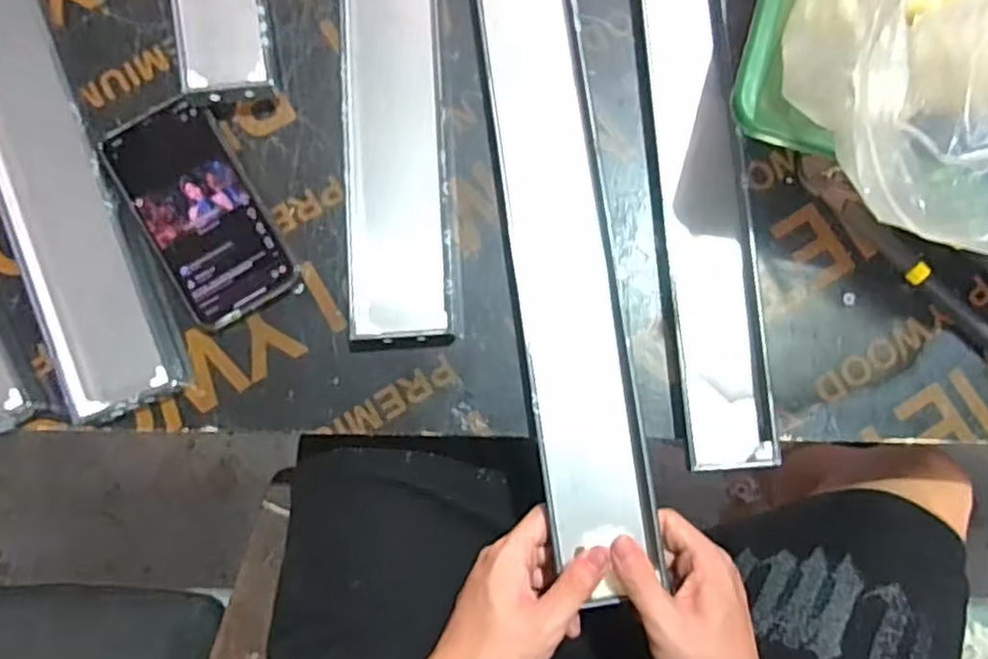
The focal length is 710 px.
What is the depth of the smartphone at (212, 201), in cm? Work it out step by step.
Edge pixels: (146, 115), (253, 315)
Real size across the line of sight: about 15.5 cm
Size in pixels = sqrt((253 - 146)^2 + (315 - 115)^2) = 227 px
Distance from the camera = focal length * real size / size in pixels = 710 * 15.5 / 227 = 48.5 cm
